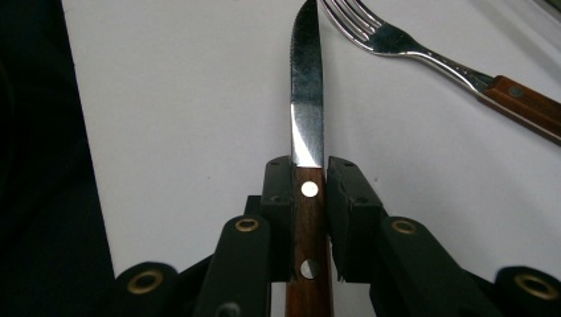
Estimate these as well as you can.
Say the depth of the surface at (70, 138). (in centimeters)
15.7 cm
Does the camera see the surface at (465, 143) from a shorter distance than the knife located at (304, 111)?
no
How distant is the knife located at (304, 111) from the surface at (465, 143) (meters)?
0.082 m
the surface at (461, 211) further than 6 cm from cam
yes
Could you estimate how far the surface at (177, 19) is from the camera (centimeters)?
18.3 cm
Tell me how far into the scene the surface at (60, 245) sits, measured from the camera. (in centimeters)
13.3 cm
